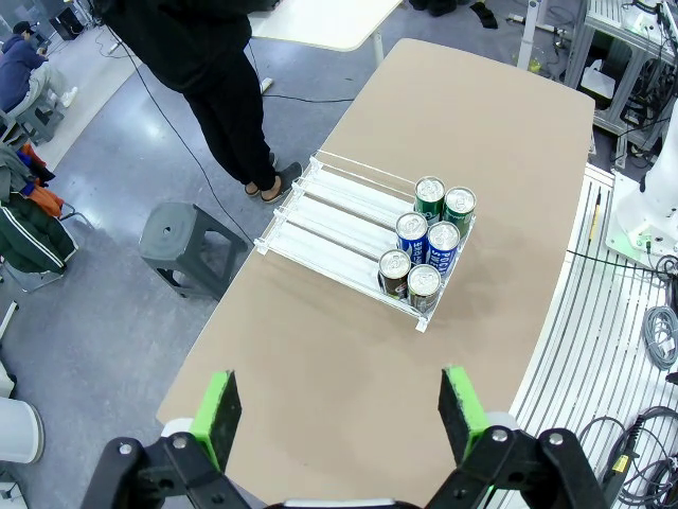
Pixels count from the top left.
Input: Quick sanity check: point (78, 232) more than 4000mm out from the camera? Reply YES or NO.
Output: NO.
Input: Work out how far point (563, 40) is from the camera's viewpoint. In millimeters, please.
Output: Roughly 2082mm from the viewpoint.
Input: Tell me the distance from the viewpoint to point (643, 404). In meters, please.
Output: It's roughly 0.632m from the lens.
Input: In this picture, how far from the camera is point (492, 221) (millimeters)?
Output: Roughly 731mm.
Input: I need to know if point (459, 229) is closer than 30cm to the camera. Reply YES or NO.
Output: NO.
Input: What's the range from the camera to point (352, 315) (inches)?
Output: Approximately 27.8in.
